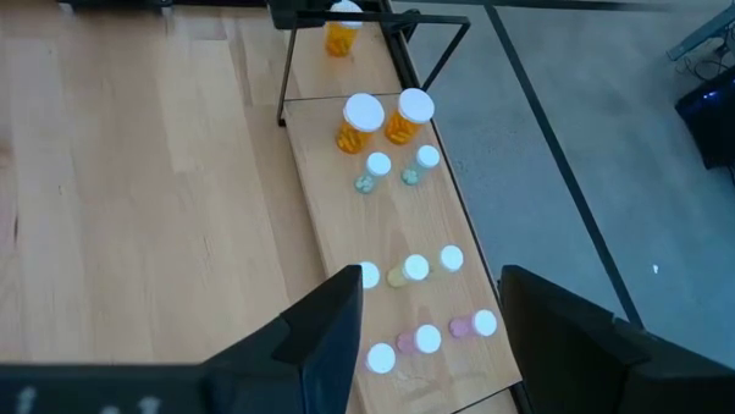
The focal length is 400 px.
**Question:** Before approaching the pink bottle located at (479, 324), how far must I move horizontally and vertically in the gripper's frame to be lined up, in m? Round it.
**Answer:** Right by 0.08 m; down by 0.19 m

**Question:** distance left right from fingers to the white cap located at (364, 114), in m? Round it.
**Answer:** Left by 0.04 m

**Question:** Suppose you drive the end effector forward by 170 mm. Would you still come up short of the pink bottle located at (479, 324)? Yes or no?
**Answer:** Yes

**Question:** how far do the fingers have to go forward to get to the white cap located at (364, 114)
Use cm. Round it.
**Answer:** 35 cm

